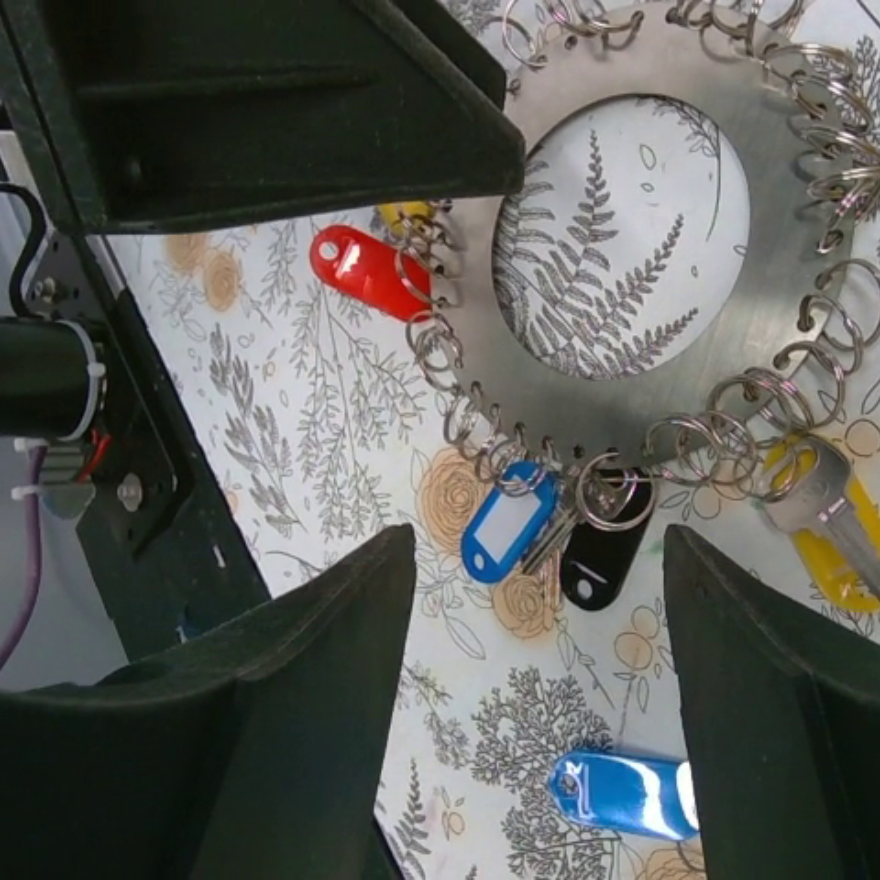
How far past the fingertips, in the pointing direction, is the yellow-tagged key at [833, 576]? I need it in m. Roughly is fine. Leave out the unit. 0.01
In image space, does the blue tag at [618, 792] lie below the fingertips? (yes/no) Yes.
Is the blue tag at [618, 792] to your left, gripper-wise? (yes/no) No.
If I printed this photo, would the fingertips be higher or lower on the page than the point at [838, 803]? Higher.
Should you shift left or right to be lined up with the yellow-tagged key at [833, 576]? right
